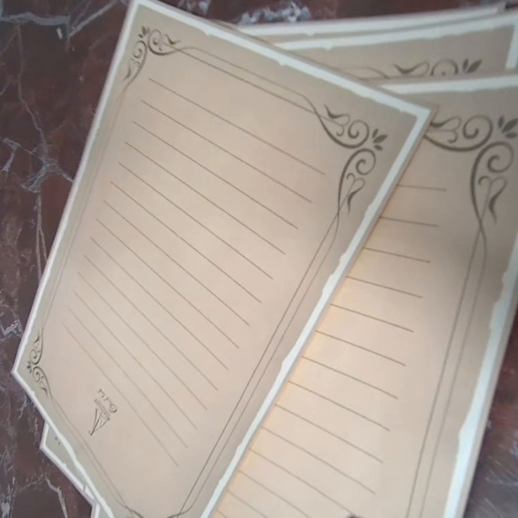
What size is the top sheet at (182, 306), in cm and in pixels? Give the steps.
Actual size ≈ 25.6 cm
Opposite edges: (102, 509), (283, 52)
Size in the image = sqrt((283 - 102)^2 + (509 - 52)^2) = 492 px
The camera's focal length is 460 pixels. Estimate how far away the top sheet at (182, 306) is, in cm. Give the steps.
Depth = focal length * actual size / size in the image = 460 * 25.6 / 492 = 23.9 cm
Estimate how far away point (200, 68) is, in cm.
23.7
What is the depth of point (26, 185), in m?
0.35
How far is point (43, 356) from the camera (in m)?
0.32
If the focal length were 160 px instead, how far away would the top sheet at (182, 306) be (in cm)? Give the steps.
Depth = focal length * actual size / size in the image = 160 * 25.6 / 492 = 8.3 cm
